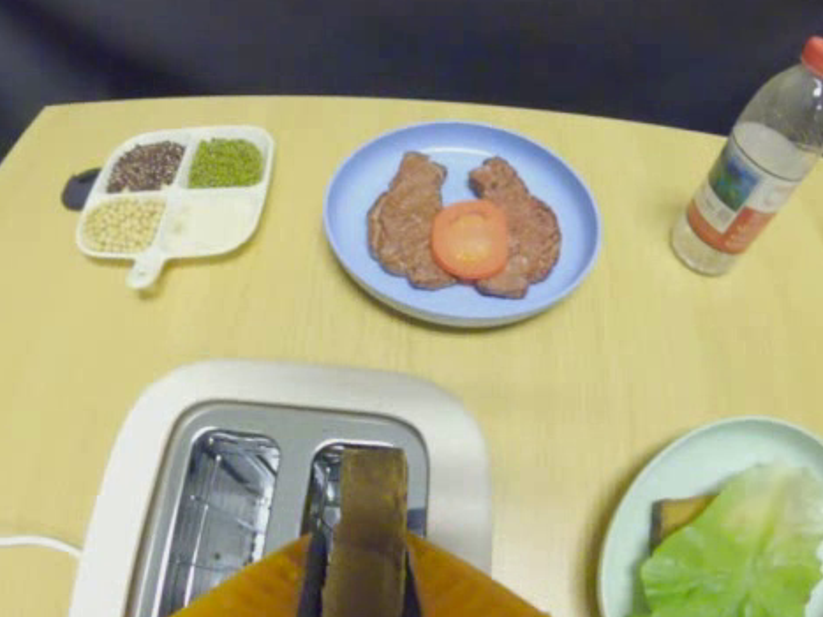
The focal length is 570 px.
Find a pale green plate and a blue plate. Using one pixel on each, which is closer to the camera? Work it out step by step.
Pale green plate: pixel (818, 469), depth ~ 27.2 cm
Blue plate: pixel (351, 178), depth ~ 44.0 cm
Comparison: 27.2 < 44.0
Closer to the camera: pale green plate
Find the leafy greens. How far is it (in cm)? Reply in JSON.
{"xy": [739, 566], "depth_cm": 23.3}
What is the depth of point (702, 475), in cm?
29.2
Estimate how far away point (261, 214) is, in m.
0.451
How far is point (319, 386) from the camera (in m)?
0.174
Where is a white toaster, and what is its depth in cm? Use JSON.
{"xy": [457, 416], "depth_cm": 16.8}
